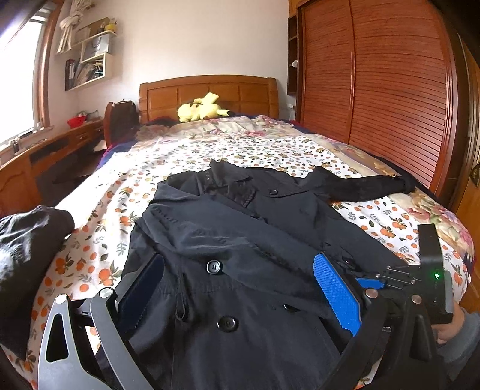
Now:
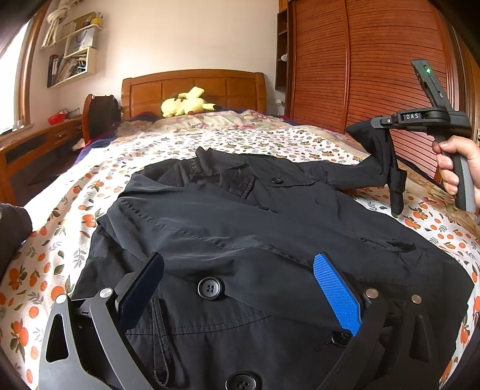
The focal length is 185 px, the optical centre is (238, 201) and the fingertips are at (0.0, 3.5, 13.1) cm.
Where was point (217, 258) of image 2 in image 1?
[219, 248]
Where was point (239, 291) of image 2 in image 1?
[231, 269]
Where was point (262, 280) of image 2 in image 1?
[244, 264]
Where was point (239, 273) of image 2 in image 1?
[232, 259]
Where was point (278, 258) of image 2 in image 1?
[257, 252]
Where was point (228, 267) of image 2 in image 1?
[225, 254]
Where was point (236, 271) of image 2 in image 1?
[230, 257]
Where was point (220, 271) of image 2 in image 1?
[220, 256]
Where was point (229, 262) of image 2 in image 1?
[225, 251]
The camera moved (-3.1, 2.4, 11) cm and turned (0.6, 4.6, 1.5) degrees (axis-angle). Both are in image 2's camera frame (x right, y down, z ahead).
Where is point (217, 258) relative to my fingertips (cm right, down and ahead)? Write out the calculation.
In image 1: (219, 248)
Lens distortion: small
Without the rotation = (219, 248) rotated by (-0.6, -4.6, -1.5) degrees = (205, 251)
Disparity in x = 205 - 217 = -12 px
Pixels from centre = 205 - 238 = -33 px
Depth = (focal length * move right - pixels from centre * move ahead) / disparity = (185 * (-3.1) - (-33) * 11) / (-12) = (-573.5 - (-363)) / (-12) = -210.5 / (-12) = 17.5 cm
Right of the camera: about -2.1 cm
Down from the camera: about 5.6 cm
Offset = (right, down, depth) - fingertips = (-2.1, 5.6, 17.5) - (0.0, 3.5, 13.1) = (-2.1, 2.1, 4.4) cm
Between the fingers? no
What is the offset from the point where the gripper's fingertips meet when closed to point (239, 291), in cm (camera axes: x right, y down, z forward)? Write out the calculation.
In image 1: (231, 269)
Lens distortion: small
Without the rotation = (231, 269) rotated by (-0.6, -4.6, -1.5) degrees = (218, 272)
Disparity in x = 218 - 239 = -21 px
Pixels from centre = 218 - 238 = -20 px
Depth = (focal length * move right - pixels from centre * move ahead) / disparity = (185 * (-3.1) - (-20) * 11) / (-21) = (-573.5 - (-220)) / (-21) = -353.5 / (-21) = 16.8 cm
Right of the camera: about 0.1 cm
Down from the camera: about 8.8 cm
Offset = (right, down, depth) - fingertips = (0.1, 8.8, 16.8) - (0.0, 3.5, 13.1) = (0.1, 5.3, 3.7) cm
Between the fingers? no
